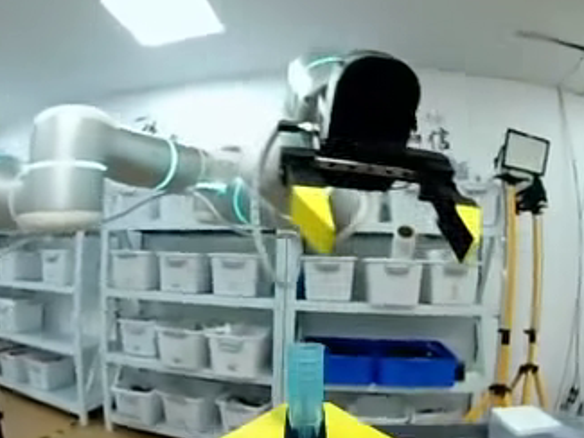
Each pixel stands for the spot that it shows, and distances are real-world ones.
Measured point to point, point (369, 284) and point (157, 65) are 229 cm apart.
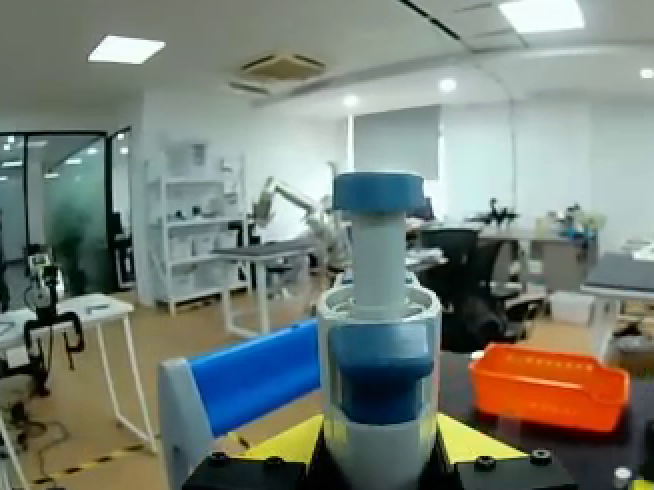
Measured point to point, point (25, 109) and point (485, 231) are 590 cm apart.
